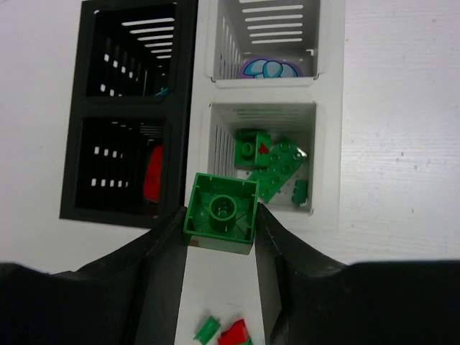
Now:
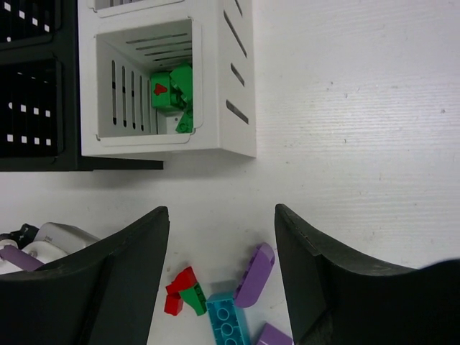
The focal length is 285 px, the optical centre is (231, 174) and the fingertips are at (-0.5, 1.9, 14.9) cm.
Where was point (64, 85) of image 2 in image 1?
[171, 146]
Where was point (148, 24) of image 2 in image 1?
[268, 102]
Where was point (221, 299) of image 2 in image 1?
out of view
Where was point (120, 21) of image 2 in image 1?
[239, 95]
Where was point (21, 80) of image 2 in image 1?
[112, 128]
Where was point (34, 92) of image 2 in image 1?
[117, 138]
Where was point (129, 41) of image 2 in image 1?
[236, 109]
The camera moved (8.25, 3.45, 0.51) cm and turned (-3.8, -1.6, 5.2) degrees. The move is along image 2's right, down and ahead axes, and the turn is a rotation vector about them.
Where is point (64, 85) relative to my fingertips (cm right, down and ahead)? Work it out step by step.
In image 1: (171, 146)
Lens distortion: small
With the camera's turn undone = (171, 146) rotated by (3.8, 1.6, -5.2) degrees = (176, 132)
Disparity in x = 176 − 64 = 112 px
Pixels from centre = 176 − 231 = -55 px
Depth = (focal length × move right − pixels from centre × move ahead) / disparity = (285 × 8.25 − (-55) × 0.51) / 112 = (2351.25 − (-28.05)) / 112 = 2379.3 / 112 = 21.2 cm
Right of the camera ≈ -12.6 cm
Down from the camera ≈ -6.7 cm
From the fingertips = (right, down, depth) − fingertips = (-12.6, -6.7, 21.2) − (-0.5, 1.9, 14.9) = (-12.1, -8.6, 6.3) cm
Between the fingers? no
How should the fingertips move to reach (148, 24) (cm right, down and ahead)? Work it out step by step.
In image 1: (268, 102)
Lens distortion: small
With the camera's turn undone = (268, 102) rotated by (3.8, 1.6, -5.2) degrees = (269, 78)
Disparity in x = 269 − 148 = 121 px
Pixels from centre = 269 − 231 = 38 px
Depth = (focal length × move right − pixels from centre × move ahead) / disparity = (285 × 8.25 − 38 × 0.51) / 121 = (2351.25 − 19.38) / 121 = 2331.87 / 121 = 19.3 cm
Right of the camera ≈ -5.7 cm
Down from the camera ≈ -10.3 cm
From the fingertips = (right, down, depth) − fingertips = (-5.7, -10.3, 19.3) − (-0.5, 1.9, 14.9) = (-5.2, -12.2, 4.4) cm
Between the fingers? no
